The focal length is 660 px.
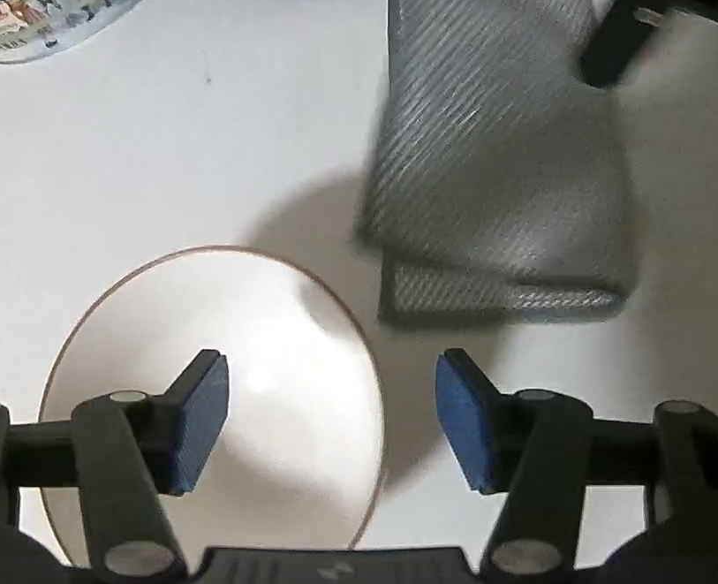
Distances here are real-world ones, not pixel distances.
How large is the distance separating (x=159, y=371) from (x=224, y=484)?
0.04 meters

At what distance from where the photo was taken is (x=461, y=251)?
23.0 centimetres

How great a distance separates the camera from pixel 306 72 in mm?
300

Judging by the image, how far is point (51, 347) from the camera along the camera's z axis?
0.28 m

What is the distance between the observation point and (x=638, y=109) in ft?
0.81

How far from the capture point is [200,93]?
314mm

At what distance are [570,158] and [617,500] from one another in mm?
124

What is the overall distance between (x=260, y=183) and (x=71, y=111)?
0.14m

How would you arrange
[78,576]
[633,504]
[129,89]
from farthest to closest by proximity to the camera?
1. [129,89]
2. [633,504]
3. [78,576]

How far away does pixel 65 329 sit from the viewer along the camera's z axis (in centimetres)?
28.6

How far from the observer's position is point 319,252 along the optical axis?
0.27 meters

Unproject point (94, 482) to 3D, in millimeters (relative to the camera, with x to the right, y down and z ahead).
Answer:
(-33, 25, 76)

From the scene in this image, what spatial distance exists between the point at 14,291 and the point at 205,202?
0.11 metres

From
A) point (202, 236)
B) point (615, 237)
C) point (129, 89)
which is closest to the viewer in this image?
point (615, 237)

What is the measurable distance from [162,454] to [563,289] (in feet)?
0.55

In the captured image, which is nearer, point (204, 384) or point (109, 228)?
point (204, 384)

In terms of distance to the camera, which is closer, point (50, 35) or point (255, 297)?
point (255, 297)

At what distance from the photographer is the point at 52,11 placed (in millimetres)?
332

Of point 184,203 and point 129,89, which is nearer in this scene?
point 184,203

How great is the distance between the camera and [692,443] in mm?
83

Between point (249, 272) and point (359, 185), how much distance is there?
0.288 ft

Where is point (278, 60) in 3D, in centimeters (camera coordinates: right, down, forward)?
(-3.9, -11.3, 30.7)

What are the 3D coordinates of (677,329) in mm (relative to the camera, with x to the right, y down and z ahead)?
(113, 16, 216)
